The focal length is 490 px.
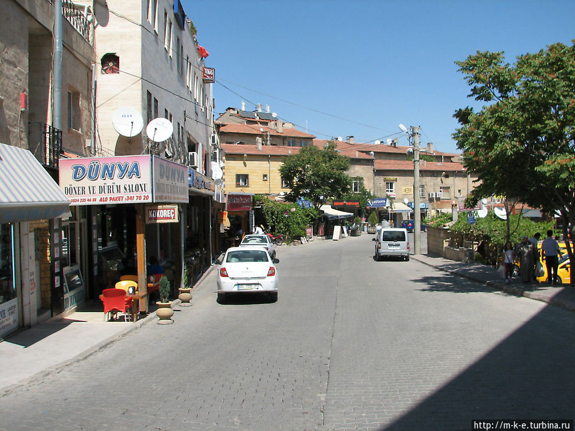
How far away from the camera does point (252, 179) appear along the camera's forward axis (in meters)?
56.7

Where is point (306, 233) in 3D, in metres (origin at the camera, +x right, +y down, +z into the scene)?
(1.69, 1.60, 44.22)

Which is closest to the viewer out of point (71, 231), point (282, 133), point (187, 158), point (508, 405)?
point (508, 405)

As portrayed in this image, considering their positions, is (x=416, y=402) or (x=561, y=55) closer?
(x=416, y=402)

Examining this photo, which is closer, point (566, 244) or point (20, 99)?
point (20, 99)

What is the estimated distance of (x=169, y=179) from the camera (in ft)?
42.0

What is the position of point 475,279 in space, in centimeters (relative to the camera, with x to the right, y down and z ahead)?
(700, 239, 1842)

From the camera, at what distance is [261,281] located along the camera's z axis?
13.6 meters

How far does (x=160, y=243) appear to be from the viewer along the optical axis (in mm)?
21188

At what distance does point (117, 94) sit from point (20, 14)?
16.5 ft

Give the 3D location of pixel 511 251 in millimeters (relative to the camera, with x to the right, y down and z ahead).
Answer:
(7368, 1177, 16234)

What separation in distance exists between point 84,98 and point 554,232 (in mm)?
23004

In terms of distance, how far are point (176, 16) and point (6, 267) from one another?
15055 millimetres

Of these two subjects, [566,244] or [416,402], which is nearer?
[416,402]

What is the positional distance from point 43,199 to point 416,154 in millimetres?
25289

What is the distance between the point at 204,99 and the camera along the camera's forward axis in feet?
102

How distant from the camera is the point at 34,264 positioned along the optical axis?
10414mm

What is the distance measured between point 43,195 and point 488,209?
1107 inches

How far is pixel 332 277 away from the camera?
2008cm

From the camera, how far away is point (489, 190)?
1536 cm

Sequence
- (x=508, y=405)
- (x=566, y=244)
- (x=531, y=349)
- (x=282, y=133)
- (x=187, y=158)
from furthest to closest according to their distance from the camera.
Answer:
1. (x=282, y=133)
2. (x=187, y=158)
3. (x=566, y=244)
4. (x=531, y=349)
5. (x=508, y=405)

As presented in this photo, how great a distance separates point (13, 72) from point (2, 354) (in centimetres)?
529

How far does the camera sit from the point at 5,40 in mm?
9305
